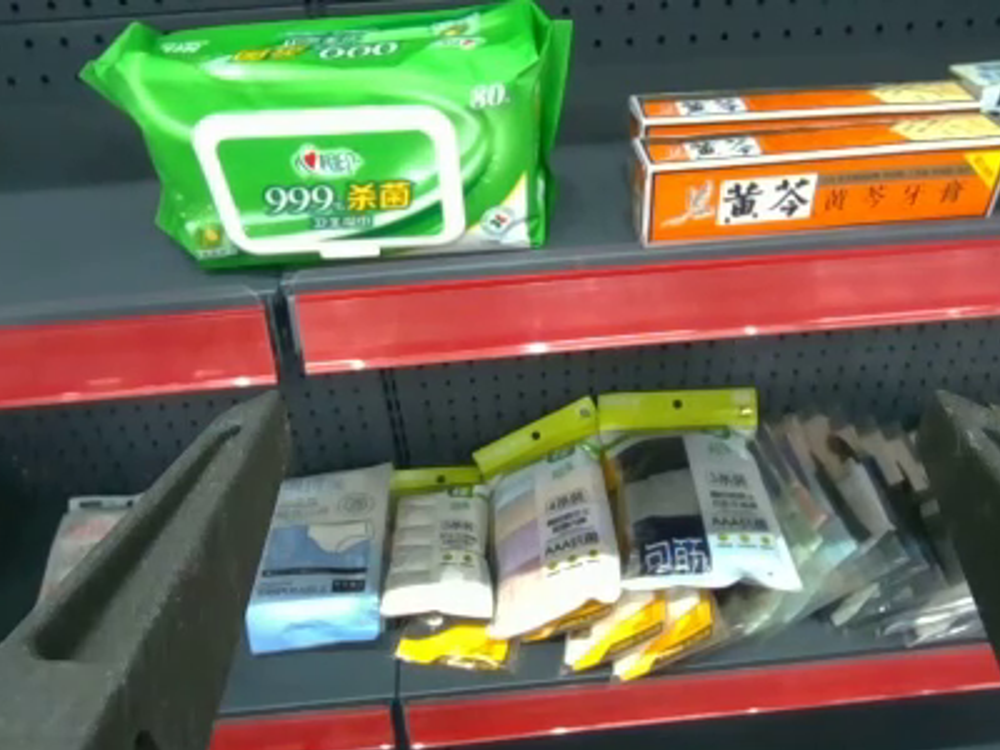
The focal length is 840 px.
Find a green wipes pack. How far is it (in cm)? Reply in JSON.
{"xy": [348, 133], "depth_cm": 36.4}
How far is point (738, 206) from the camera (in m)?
0.415
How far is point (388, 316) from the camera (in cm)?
41.6
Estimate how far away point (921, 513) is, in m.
0.787
